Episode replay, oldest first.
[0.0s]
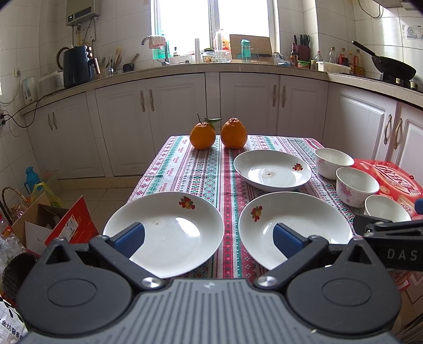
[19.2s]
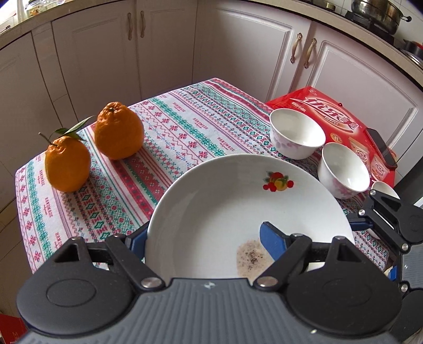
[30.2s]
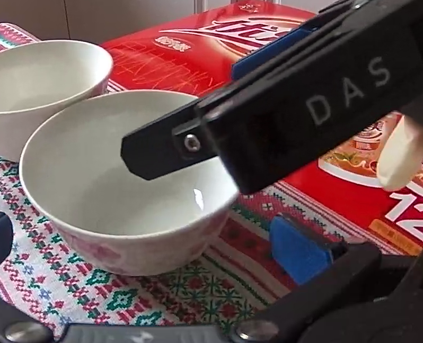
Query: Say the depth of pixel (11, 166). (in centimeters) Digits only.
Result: 24
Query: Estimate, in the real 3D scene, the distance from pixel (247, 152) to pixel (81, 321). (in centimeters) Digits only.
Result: 13
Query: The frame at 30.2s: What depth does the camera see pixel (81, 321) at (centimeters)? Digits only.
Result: 17
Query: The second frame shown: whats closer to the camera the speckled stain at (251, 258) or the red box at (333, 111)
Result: speckled stain
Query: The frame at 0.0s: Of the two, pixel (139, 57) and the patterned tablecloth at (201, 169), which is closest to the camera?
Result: patterned tablecloth at (201, 169)
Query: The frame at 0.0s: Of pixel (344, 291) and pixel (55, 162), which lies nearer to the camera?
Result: pixel (344, 291)
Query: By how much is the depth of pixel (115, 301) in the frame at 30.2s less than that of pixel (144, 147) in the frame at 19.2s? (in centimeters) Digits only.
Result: 15
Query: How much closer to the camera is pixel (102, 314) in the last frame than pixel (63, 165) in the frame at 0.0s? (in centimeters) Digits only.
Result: 119
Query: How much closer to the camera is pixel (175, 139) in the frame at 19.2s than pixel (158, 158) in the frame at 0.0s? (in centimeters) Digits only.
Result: 22
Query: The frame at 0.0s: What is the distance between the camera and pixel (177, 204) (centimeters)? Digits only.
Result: 35
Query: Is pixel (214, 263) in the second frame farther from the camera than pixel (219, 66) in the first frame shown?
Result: no
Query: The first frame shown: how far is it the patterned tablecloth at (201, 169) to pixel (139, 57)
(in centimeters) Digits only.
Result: 148
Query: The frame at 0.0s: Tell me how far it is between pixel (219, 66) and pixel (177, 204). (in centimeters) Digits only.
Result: 98
